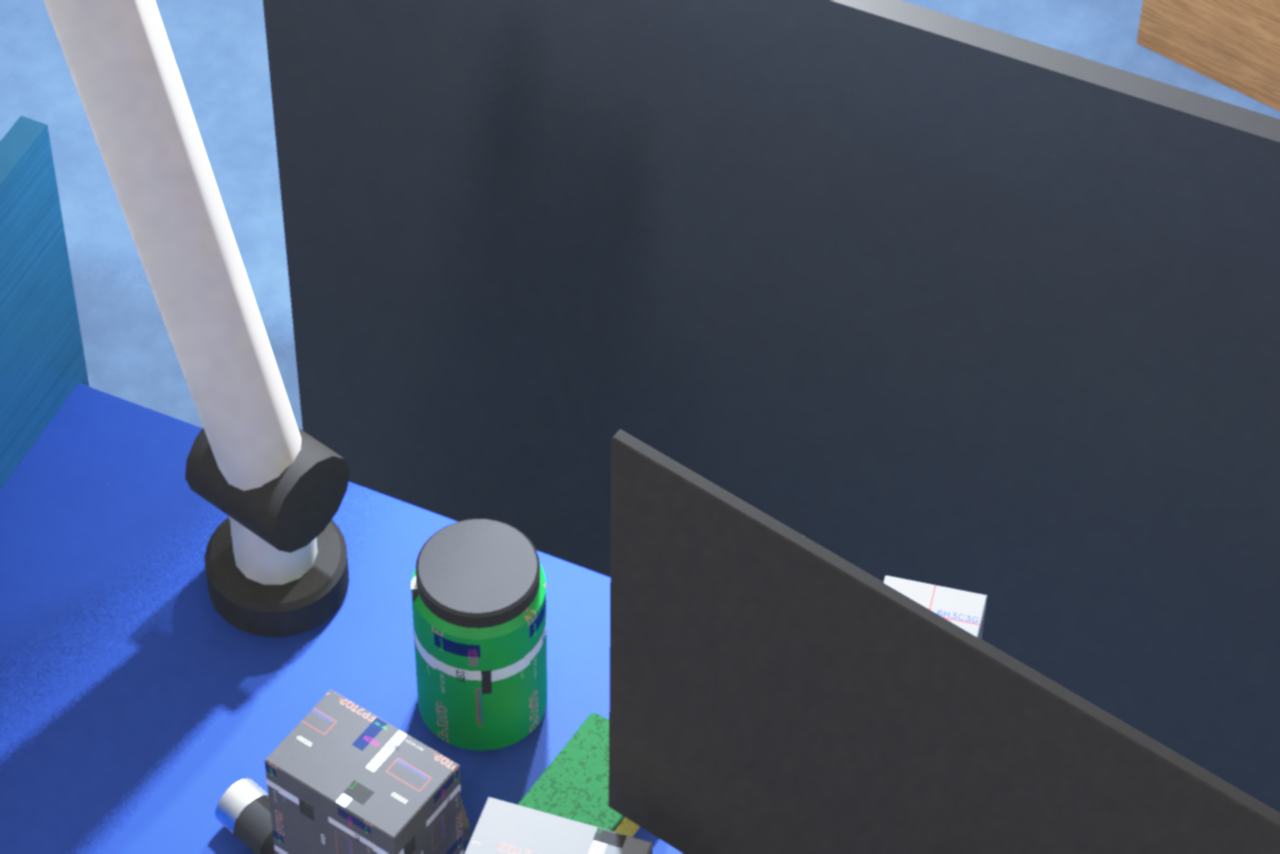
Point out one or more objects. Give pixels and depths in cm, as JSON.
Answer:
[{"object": "jar", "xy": [480, 634], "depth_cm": 225.4}]

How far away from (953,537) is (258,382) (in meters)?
0.742

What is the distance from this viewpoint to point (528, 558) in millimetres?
2270

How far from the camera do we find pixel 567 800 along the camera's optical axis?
89.78 inches

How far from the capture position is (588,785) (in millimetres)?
2288

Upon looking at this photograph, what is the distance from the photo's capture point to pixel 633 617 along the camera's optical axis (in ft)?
6.659

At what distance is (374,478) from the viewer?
3.061 metres

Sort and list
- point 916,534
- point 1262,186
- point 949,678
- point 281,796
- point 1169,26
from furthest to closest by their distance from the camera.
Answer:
point 1169,26 > point 916,534 > point 1262,186 > point 281,796 > point 949,678

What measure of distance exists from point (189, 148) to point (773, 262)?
704mm

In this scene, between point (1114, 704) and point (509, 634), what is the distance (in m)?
0.749

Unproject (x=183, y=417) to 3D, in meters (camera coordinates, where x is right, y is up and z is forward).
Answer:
(-0.428, 0.009, 3.428)

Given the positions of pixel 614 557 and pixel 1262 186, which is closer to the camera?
pixel 614 557

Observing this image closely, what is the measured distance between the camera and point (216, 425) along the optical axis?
88.72 inches

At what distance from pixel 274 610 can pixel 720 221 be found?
475 mm

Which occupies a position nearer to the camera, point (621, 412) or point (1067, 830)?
point (1067, 830)

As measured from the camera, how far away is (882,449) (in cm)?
274.7

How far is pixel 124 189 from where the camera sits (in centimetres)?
204.9

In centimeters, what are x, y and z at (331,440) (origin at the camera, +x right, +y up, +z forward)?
(-25.7, -1.1, 304.8)
